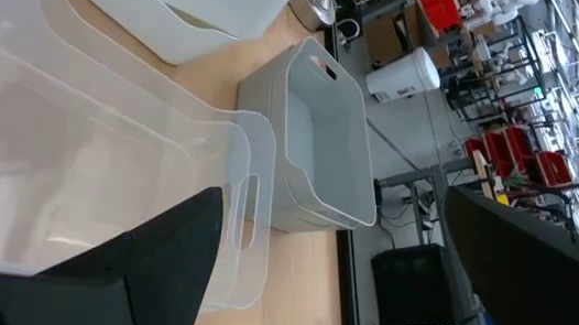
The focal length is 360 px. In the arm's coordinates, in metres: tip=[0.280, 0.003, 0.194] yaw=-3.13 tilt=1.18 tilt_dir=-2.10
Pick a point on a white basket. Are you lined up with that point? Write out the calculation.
White basket: pixel (309, 98)
Going straight down, the gripper lands at: (57, 275)
Error right in the picture ≈ 0.229 m
Error up in the picture ≈ 0.267 m
Picture right, in the arm's axes = (cos(yaw), sin(yaw)) = (cos(-3.13), sin(-3.13)) = (-1.000, -0.012)
Picture up, in the arm's axes = (-sin(yaw), cos(yaw)) = (0.012, -1.000)
Move = error right × picture right + error up × picture up = 0.229 × (-1.000, -0.012) + 0.267 × (0.012, -1.000) = (-0.226, -0.270) m
New position = tip + move = (0.280, 0.003) + (-0.226, -0.270) = (0.054, -0.267) m
Distance to move = √((-0.226)² + (-0.270)²) = 0.352 m
Lined up (within 0.02 m)? 0.352 ≥ 0.02, so no
